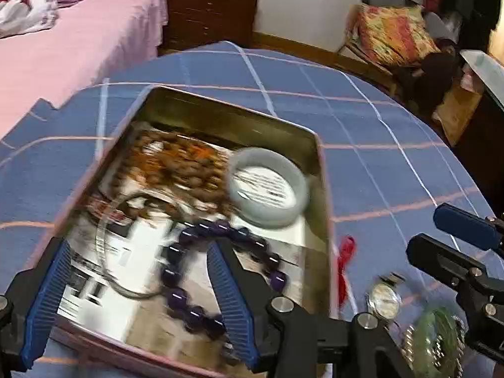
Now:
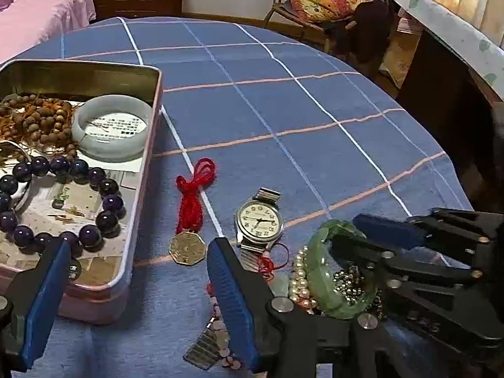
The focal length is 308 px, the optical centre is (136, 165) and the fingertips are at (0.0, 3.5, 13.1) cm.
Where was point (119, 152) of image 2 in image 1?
[276, 219]
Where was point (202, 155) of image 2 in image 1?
[343, 229]
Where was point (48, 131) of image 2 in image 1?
[203, 185]
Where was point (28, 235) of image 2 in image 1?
[201, 315]
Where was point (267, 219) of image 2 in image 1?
[390, 300]
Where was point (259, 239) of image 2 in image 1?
[383, 318]
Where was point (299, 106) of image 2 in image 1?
[405, 179]
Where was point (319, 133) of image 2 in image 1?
[421, 211]
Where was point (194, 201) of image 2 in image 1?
[341, 280]
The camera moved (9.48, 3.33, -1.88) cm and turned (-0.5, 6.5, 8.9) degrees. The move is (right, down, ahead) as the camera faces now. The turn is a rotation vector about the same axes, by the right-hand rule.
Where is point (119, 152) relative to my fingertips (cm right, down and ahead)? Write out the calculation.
In image 1: (276, 219)
Lens distortion: too large to triangulate
Estimated depth ≈ 23.2 cm
Right of the camera = (x − centre x) × depth / focal length = (119 − 136) × 23.2 / 308 = -1.3 cm
Down from the camera = (y − centre y) × depth / focal length = (152 − 165) × 23.2 / 308 = -1.0 cm
Offset = (right, down, depth) − fingertips = (-1.3, -1.0, 23.2) − (0.0, 3.5, 13.1) = (-1.3, -4.5, 10.1) cm
Between the fingers? no
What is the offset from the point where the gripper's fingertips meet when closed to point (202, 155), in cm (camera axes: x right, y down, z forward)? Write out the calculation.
In image 1: (343, 229)
Lens distortion: too large to triangulate
Estimated depth ≈ 24.6 cm
Right of the camera = (x − centre x) × depth / focal length = (202 − 136) × 24.6 / 308 = 5.3 cm
Down from the camera = (y − centre y) × depth / focal length = (155 − 165) × 24.6 / 308 = -0.8 cm
Offset = (right, down, depth) − fingertips = (5.3, -0.8, 24.6) − (0.0, 3.5, 13.1) = (5.3, -4.3, 11.5) cm
Between the fingers? no
